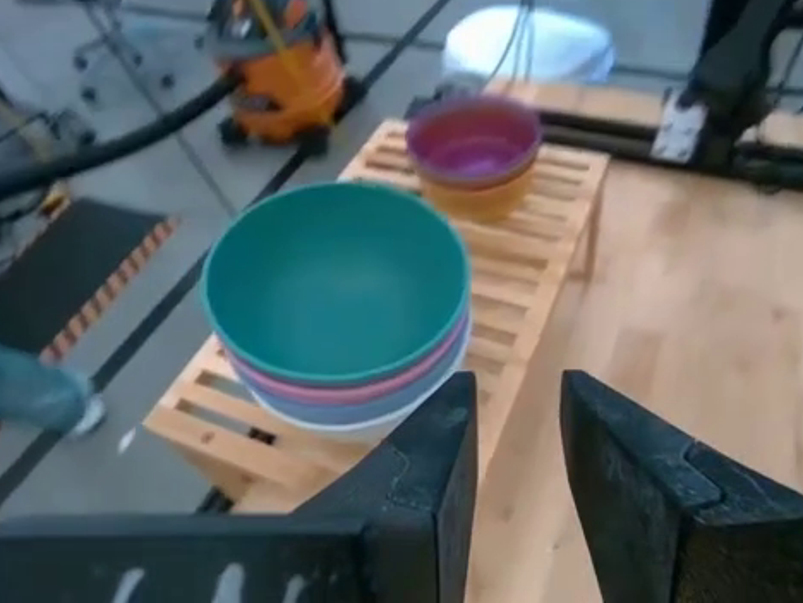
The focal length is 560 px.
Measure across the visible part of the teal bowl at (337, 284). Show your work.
True size ≈ 14.6 cm
Opposite edges: (203, 284), (467, 284)
Size in pixels = 467 - 203 = 264 px
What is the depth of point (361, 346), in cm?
34.0
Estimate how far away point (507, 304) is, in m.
0.448
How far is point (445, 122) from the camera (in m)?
0.510
